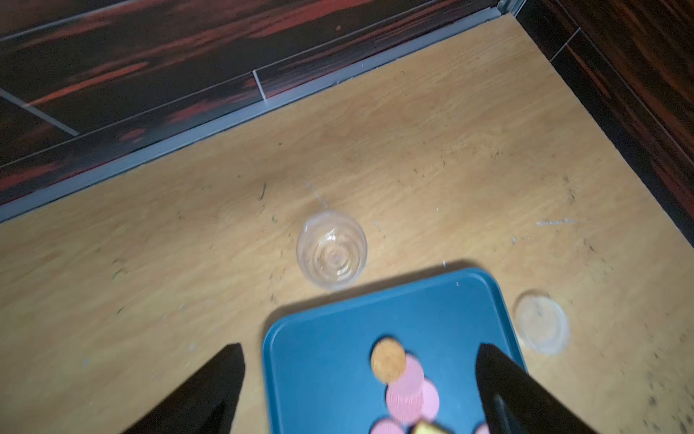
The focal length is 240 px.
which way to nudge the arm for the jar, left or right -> left
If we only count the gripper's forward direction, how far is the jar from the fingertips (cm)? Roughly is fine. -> approximately 21 cm
